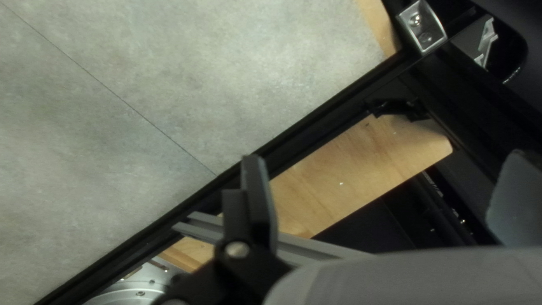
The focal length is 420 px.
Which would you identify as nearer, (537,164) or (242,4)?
(537,164)

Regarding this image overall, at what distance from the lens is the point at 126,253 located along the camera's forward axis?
0.358m

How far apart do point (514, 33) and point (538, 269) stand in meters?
0.290

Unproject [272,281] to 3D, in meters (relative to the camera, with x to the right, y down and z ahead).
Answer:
(0.000, 0.028, 0.090)

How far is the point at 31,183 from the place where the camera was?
11.64 inches

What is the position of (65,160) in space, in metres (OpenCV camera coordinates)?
(-0.149, 0.006, 0.292)

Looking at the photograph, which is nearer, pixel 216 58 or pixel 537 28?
pixel 216 58

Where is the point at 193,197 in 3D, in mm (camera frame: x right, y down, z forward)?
(-65, 37, 346)

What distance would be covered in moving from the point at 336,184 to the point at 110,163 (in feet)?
0.664

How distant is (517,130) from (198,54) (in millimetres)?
188

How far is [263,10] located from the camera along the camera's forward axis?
0.859 ft

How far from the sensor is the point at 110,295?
0.413 metres

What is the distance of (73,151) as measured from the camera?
0.288 meters

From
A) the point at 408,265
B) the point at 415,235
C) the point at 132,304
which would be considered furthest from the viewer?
the point at 415,235

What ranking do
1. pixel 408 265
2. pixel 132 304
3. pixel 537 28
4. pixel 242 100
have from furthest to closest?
1. pixel 537 28
2. pixel 132 304
3. pixel 242 100
4. pixel 408 265

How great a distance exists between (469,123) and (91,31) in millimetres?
227

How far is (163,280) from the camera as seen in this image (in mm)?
434

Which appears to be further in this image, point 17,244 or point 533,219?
point 17,244

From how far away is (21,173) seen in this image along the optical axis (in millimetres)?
288

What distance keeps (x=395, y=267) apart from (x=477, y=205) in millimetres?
484

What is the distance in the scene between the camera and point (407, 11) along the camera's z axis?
0.290 metres

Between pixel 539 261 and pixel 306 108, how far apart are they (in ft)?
0.802

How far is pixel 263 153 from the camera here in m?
0.332
